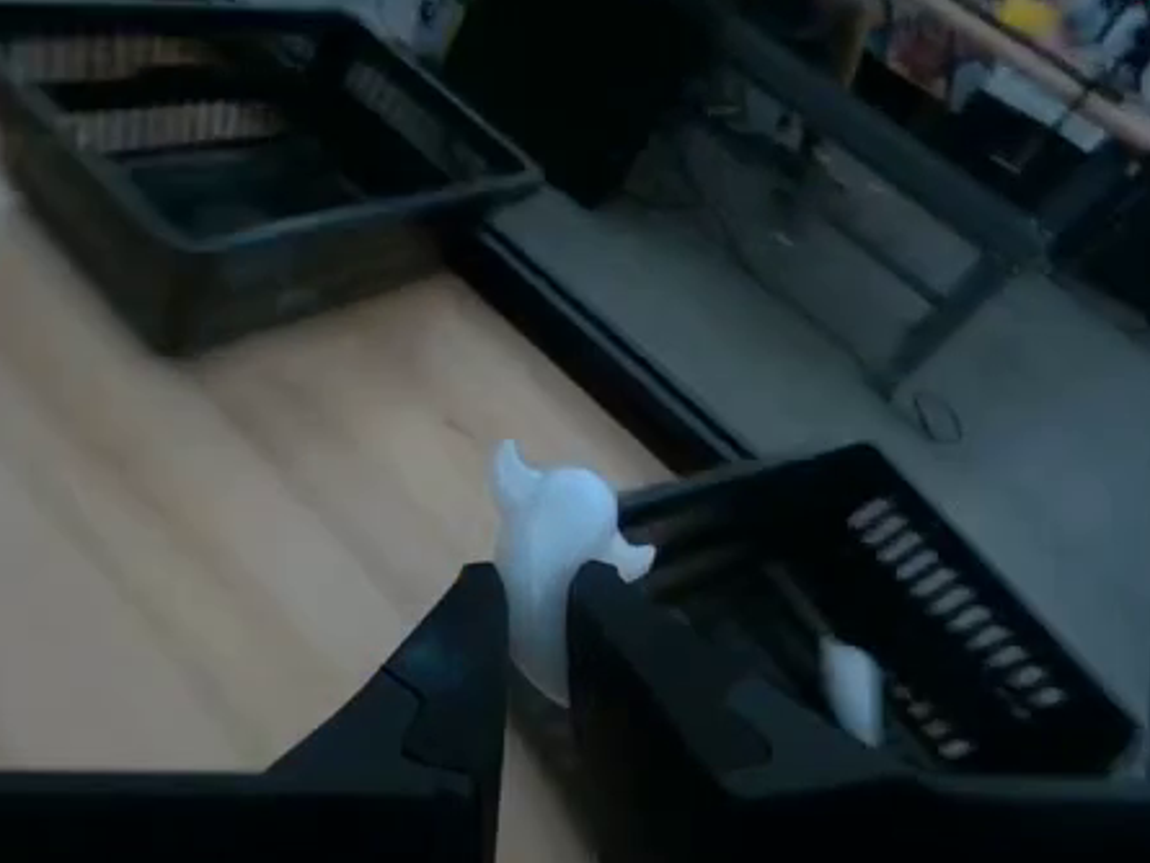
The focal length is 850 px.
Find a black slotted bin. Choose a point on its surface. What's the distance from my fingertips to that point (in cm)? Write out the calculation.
Where the fingertips would meet: pixel (532, 596), depth ≈ 10.9 cm
Black slotted bin: pixel (249, 164), depth ≈ 32.4 cm
Ahead = object depth - fingertip depth = 32.4 - 10.9 = 21.5 cm
Right of the fingertips ≈ -8.8 cm
Down from the fingertips ≈ -13.0 cm
Distance = √(ahead² + right² + down²) = √(21.5² + (-8.8)² + (-13.0)²) = 26.6 cm
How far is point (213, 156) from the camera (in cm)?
31.4
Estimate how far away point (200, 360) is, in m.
0.249
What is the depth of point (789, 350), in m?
2.334
